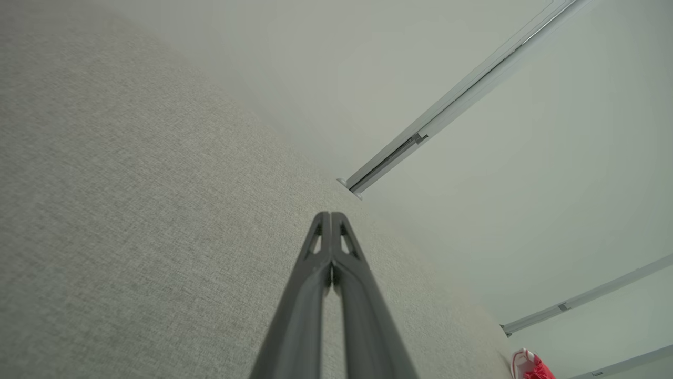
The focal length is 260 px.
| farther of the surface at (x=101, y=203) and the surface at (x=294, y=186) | the surface at (x=294, y=186) |
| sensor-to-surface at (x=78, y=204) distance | 142 mm |
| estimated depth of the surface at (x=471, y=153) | 719 mm |
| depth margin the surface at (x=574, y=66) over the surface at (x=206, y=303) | 422 mm |
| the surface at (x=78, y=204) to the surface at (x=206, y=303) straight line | 94 mm |
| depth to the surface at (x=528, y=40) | 565 mm |
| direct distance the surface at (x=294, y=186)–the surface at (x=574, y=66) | 742 mm |
